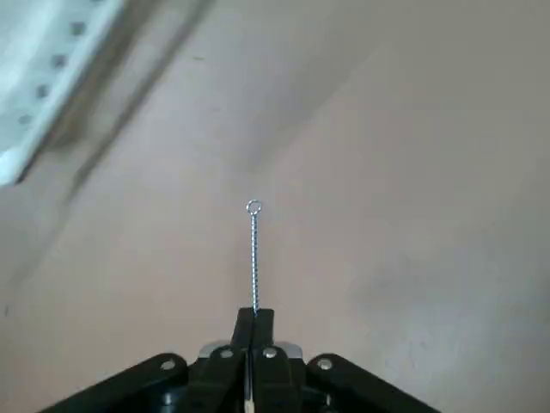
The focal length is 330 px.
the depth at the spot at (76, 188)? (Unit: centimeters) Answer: Roughly 25.4 centimeters from the viewpoint.
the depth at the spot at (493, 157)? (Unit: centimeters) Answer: Roughly 18.8 centimeters from the viewpoint.
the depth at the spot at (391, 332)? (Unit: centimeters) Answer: Roughly 22.5 centimeters from the viewpoint.
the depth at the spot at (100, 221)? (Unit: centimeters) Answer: Roughly 25.6 centimeters from the viewpoint.
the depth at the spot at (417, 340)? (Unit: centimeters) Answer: Roughly 22.2 centimeters from the viewpoint.
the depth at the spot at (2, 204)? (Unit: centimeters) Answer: Roughly 27.4 centimeters from the viewpoint.
